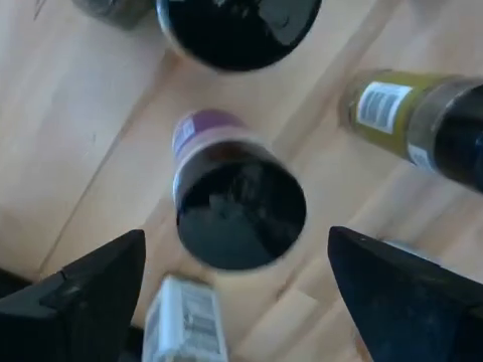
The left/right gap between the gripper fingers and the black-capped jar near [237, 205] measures 1 mm right.
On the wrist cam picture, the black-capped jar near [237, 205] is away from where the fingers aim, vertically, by 13 mm up.
